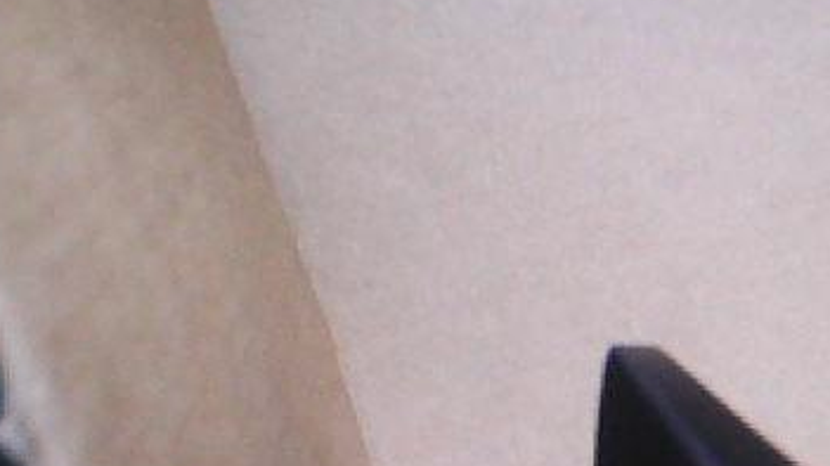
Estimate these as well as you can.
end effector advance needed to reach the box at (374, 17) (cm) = 7.4
